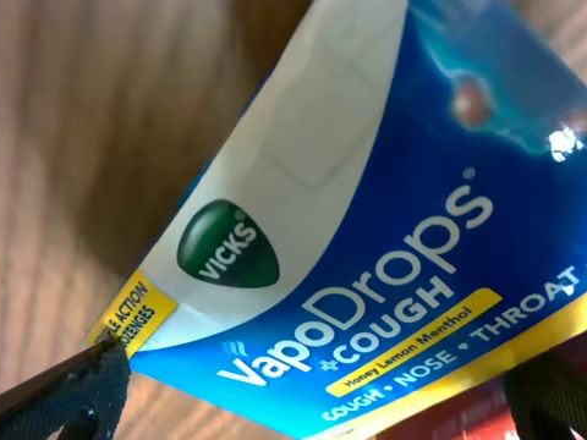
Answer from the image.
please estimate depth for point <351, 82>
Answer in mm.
Roughly 60 millimeters.
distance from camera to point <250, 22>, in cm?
Roughly 8.0 centimeters.
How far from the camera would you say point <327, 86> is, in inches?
Roughly 2.4 inches.
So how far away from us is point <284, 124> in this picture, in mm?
Roughly 65 millimeters.
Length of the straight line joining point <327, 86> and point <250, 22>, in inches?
Roughly 1.2 inches.
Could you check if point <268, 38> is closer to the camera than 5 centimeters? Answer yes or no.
No.
